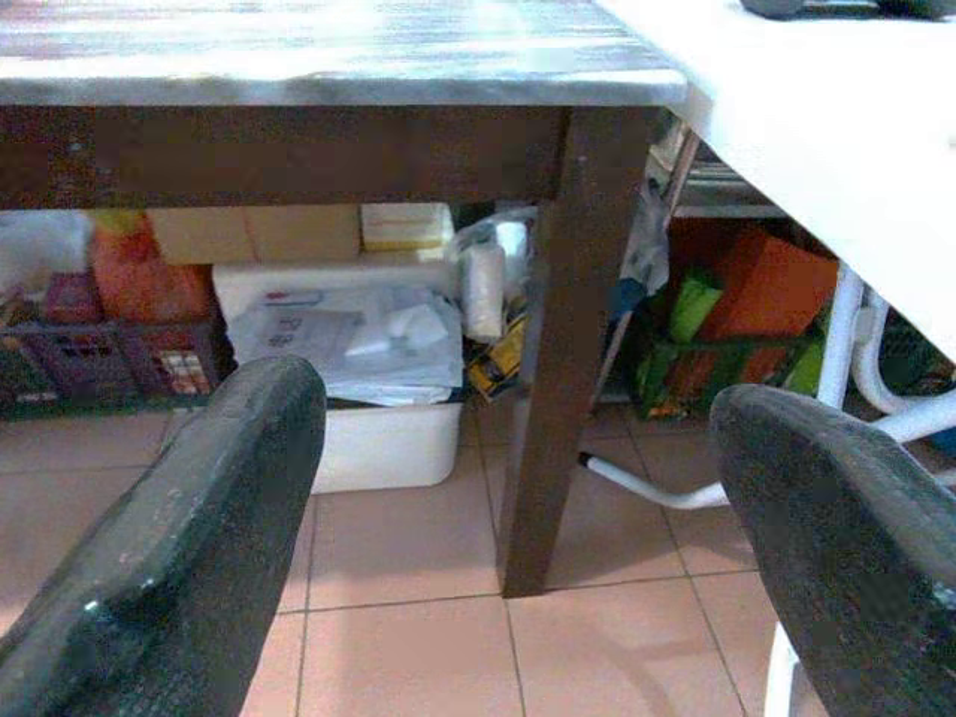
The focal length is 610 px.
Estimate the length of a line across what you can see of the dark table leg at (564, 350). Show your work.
True size ≈ 6.5 cm
Edge pixels: (526, 341), (597, 358)
Apparent size = √((597 - 526)² + (358 - 341)²) = 73 px
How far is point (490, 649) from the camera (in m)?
0.79
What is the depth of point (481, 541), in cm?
89.8
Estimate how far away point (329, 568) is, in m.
0.86
